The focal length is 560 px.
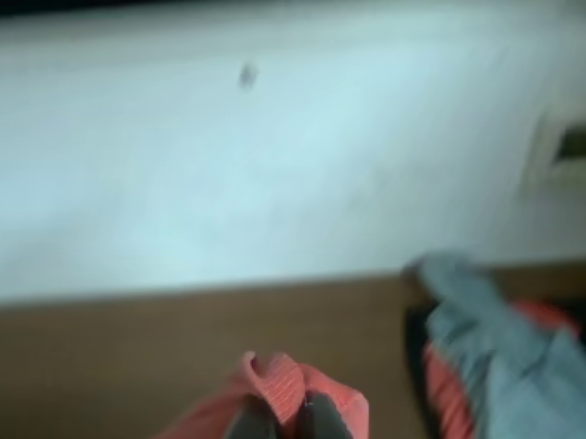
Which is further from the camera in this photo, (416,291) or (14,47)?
(416,291)

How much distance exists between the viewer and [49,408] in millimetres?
687

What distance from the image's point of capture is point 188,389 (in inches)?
27.56

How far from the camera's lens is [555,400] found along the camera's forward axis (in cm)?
60.4

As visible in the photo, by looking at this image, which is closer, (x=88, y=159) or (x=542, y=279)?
(x=88, y=159)

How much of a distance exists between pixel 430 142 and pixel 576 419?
0.345 m

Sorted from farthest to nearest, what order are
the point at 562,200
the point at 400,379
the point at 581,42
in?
1. the point at 562,200
2. the point at 400,379
3. the point at 581,42

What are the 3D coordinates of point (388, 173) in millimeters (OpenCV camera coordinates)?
(121, -59, 709)

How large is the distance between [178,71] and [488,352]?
475 millimetres

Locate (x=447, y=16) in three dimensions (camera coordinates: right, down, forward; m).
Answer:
(0.160, -0.211, 0.579)

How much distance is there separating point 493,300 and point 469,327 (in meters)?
0.063

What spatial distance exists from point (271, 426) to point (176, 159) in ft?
2.029

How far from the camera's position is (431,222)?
772mm

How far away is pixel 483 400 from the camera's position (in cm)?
61.4

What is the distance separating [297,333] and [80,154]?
362mm

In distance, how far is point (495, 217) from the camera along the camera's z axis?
0.775m

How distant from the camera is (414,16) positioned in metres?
0.578

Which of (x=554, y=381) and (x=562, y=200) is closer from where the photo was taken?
(x=554, y=381)

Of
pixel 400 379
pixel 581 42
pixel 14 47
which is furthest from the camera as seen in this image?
pixel 400 379

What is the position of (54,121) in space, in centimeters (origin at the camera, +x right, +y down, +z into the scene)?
(-27.1, -11.2, 62.9)

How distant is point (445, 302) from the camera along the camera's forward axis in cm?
73.9

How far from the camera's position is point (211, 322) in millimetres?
779

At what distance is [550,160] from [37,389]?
71.2 centimetres
